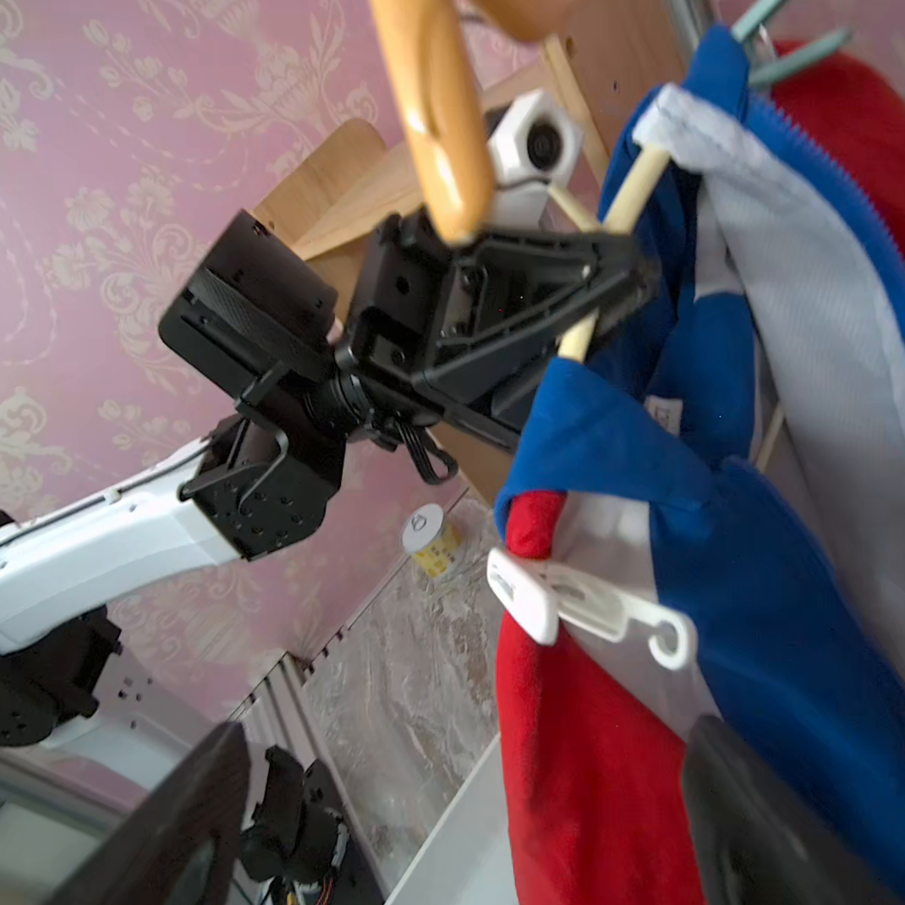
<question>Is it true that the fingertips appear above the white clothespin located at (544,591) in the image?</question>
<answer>No.</answer>
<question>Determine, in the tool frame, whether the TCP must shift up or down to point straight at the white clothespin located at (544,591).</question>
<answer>Down.</answer>
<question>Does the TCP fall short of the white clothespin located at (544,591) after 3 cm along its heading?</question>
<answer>Yes.</answer>
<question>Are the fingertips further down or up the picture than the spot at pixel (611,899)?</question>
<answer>Up.</answer>
